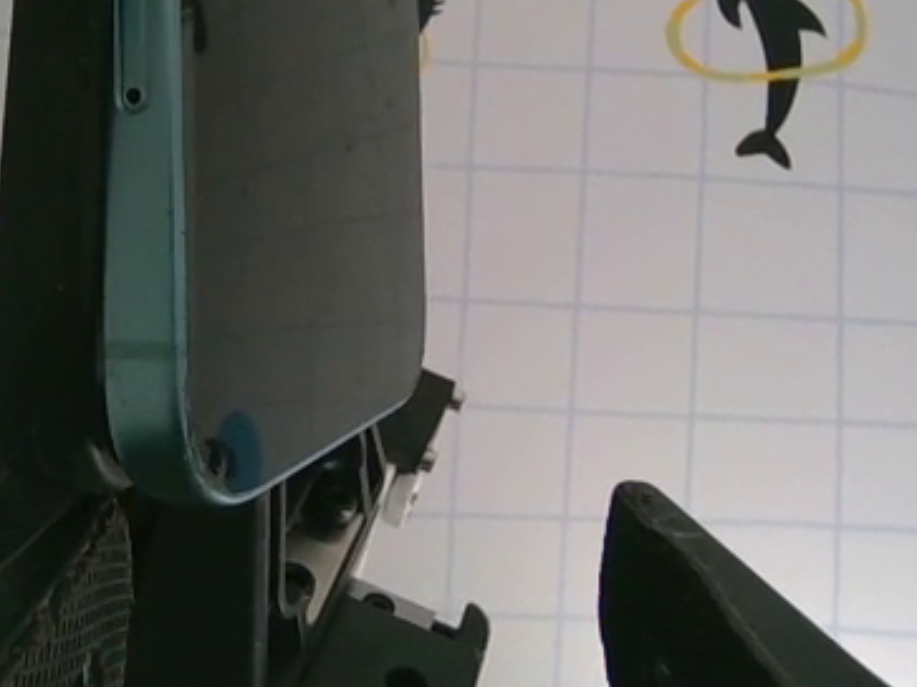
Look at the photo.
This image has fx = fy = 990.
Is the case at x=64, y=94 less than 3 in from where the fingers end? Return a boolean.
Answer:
true
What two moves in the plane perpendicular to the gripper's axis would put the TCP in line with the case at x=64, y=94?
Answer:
1.1 in to the left, 1.5 in up
